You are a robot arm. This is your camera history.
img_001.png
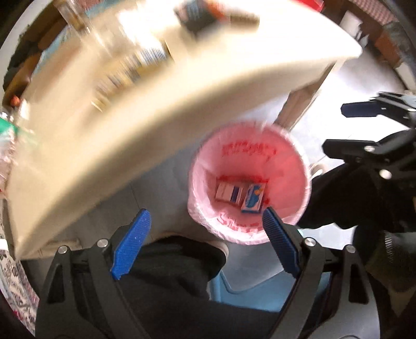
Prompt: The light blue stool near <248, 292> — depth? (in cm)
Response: The distance between the camera and the light blue stool near <248, 292> comes out to 30.5 centimeters.

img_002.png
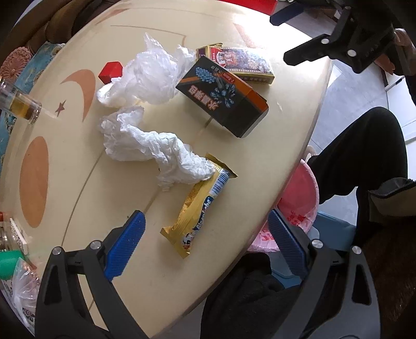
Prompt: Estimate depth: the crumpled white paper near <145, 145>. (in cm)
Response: The camera is separated from the crumpled white paper near <145, 145> by 13.8 centimeters.

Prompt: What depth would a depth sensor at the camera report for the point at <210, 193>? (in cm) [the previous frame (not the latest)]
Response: The point at <210, 193> has a depth from the camera of 47.5 centimeters.

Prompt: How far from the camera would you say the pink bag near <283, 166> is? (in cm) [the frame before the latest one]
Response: The scene depth at the pink bag near <283, 166> is 37.9 centimeters.

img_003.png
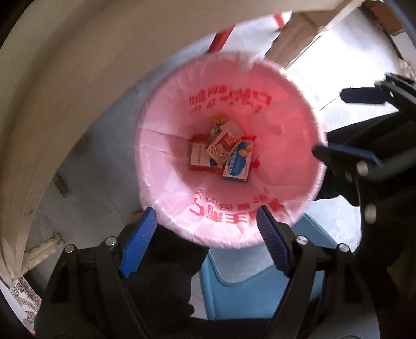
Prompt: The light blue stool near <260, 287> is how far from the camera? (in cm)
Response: The distance between the lens and the light blue stool near <260, 287> is 24.2 centimeters.

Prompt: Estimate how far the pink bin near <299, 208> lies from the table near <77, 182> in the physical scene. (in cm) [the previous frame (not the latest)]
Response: A string stretched from the table near <77, 182> to the pink bin near <299, 208> would measure 52.5 centimeters.

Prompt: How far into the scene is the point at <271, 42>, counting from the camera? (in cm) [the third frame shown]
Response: The point at <271, 42> appears at a camera distance of 41.0 centimeters.

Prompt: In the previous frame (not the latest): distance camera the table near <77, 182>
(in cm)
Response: The z-distance from the camera to the table near <77, 182> is 17.8 centimeters.

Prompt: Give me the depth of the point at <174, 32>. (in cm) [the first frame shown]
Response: Along the camera's viewing axis, the point at <174, 32> is 16.5 centimeters out.

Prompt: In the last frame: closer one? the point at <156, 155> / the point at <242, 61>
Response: Between the point at <156, 155> and the point at <242, 61>, the one closer to the camera is the point at <242, 61>.

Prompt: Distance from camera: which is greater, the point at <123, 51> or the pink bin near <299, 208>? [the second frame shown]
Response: Ranking the point at <123, 51> and the pink bin near <299, 208> by depth, the farther comes out as the pink bin near <299, 208>.

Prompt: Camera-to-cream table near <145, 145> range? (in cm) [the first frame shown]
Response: Looking through the camera, the cream table near <145, 145> is about 15.1 centimeters away.

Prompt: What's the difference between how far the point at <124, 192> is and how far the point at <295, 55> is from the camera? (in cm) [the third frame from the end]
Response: The point at <124, 192> sits deeper in the scene than the point at <295, 55>, by 47.9 centimeters.

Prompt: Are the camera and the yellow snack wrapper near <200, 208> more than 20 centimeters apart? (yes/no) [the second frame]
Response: no

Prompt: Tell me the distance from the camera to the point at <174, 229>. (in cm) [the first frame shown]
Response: From the lens, the point at <174, 229> is about 56.9 centimeters away.

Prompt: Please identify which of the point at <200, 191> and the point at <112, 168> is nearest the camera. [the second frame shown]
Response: Of the two, the point at <200, 191> and the point at <112, 168>, the one nearest the camera is the point at <200, 191>.

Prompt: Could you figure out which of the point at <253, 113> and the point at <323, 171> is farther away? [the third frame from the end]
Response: Checking the point at <253, 113> against the point at <323, 171>, the farther from the camera turns out to be the point at <253, 113>.

